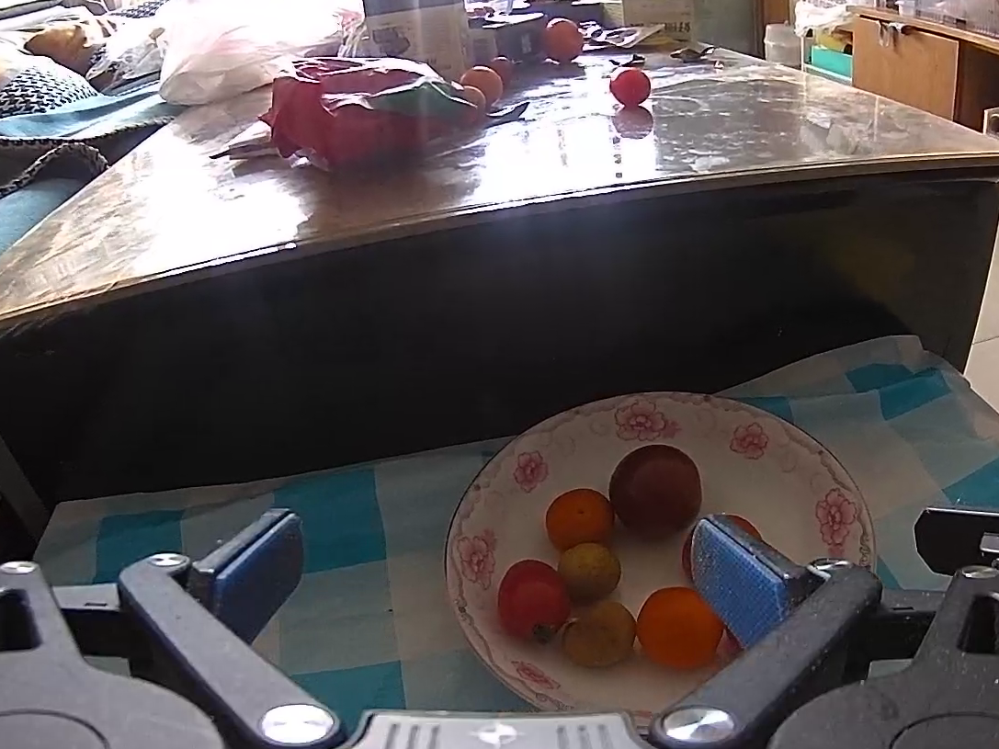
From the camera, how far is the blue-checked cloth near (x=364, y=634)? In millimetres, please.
284 millimetres
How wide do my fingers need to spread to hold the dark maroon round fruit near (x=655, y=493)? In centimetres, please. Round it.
4 centimetres
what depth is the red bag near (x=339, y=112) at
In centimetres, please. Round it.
33 centimetres
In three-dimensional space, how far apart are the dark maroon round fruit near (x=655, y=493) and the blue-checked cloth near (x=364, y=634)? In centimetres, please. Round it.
14 centimetres
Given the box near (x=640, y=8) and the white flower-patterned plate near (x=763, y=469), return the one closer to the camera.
the white flower-patterned plate
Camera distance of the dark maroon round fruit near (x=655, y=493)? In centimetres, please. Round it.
28 centimetres
